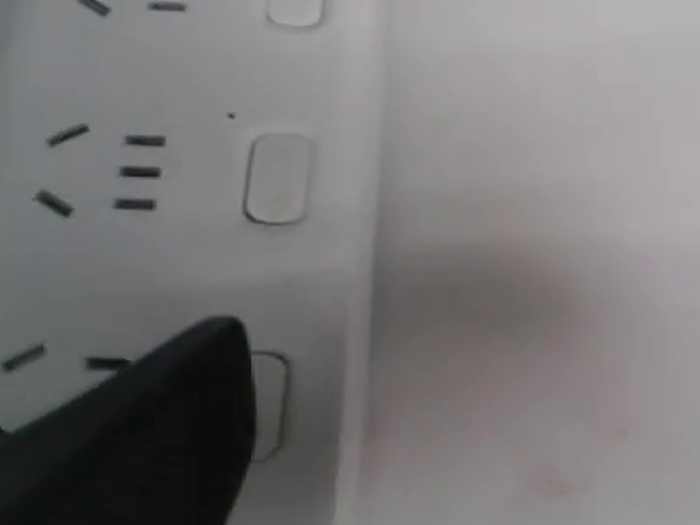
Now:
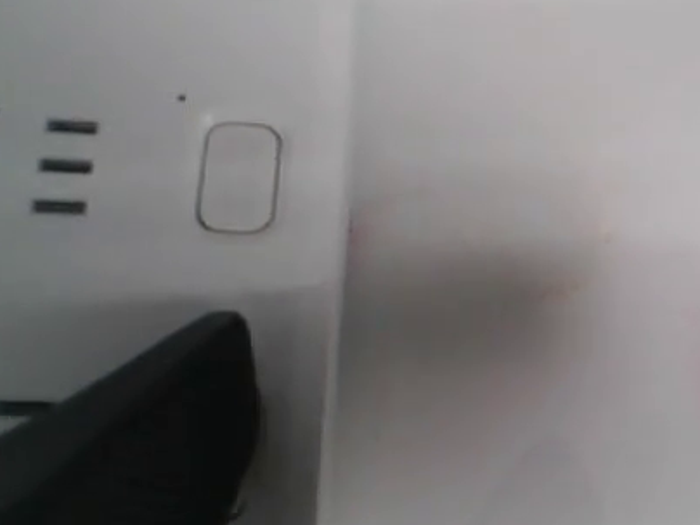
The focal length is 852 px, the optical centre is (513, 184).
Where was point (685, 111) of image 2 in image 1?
[671, 334]
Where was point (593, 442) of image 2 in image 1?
out of view
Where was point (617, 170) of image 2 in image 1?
[606, 395]
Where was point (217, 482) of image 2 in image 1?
on the gripper
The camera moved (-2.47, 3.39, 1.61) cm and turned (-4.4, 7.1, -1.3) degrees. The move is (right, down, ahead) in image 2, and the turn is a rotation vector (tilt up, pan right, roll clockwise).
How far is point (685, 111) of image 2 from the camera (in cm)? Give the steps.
In image 1: (671, 334)
Lens distortion: small
Corrected for the turn = (671, 334) rotated by (4.4, -7.1, 1.3) degrees = (560, 268)
Parallax in y = 268 − 111 = 157 px
Pixels from centre = 268 − 184 = 84 px
Depth = (focal length × move down − pixels from centre × move ahead) / parallax = (852 × 3.39 − 84 × 1.61) / 157 = (2888.28 − 135.24) / 157 = 2753.04 / 157 = 17.5 cm
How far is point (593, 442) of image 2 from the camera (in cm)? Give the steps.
In image 1: out of view, so can't triangulate
Depth ≈ 15.7 cm
